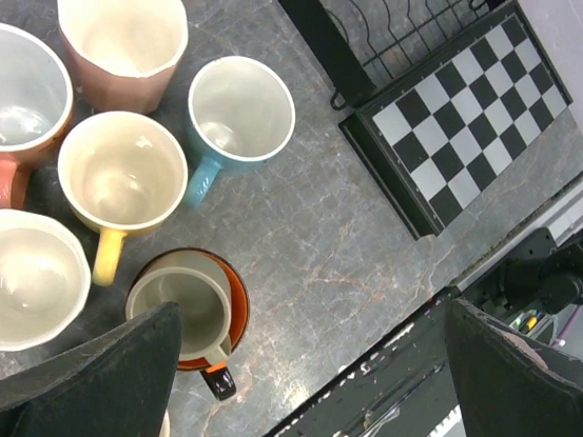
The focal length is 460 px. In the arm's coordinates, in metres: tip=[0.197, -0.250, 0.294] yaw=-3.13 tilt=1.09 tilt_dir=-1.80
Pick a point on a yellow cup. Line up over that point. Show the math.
Yellow cup: pixel (121, 158)
Where the gripper would land: (207, 318)
Offset right in the picture ≈ -0.058 m
Offset up in the picture ≈ 0.127 m
Picture right, in the arm's axes = (cos(yaw), sin(yaw)) = (cos(-3.13), sin(-3.13)) = (-1.000, -0.012)
Picture up, in the arm's axes = (-sin(yaw), cos(yaw)) = (0.012, -1.000)
Move = offset right × picture right + offset up × picture up = -0.058 × (-1.000, -0.012) + 0.127 × (0.012, -1.000) = (0.060, -0.126) m
New position = tip + move = (0.197, -0.250) + (0.060, -0.126) = (0.257, -0.376) m
Length of the move = √(0.060² + (-0.126)²) = 0.140 m
Lined up already (within 0.02 m)? 0.140 ≥ 0.02, so no
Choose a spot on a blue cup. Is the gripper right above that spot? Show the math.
Blue cup: pixel (239, 128)
Where the gripper would land: (207, 318)
Offset right in the picture ≈ 0.041 m
Offset up in the picture ≈ 0.175 m
Picture right, in the arm's axes = (cos(yaw), sin(yaw)) = (cos(-3.13), sin(-3.13)) = (-1.000, -0.012)
Picture up, in the arm's axes = (-sin(yaw), cos(yaw)) = (0.012, -1.000)
Move = offset right × picture right + offset up × picture up = 0.041 × (-1.000, -0.012) + 0.175 × (0.012, -1.000) = (-0.039, -0.175) m
New position = tip + move = (0.197, -0.250) + (-0.039, -0.175) = (0.158, -0.425) m
Length of the move = √((-0.039)² + (-0.175)²) = 0.179 m
Lined up (within 0.02 m)? 0.179 ≥ 0.02, so no
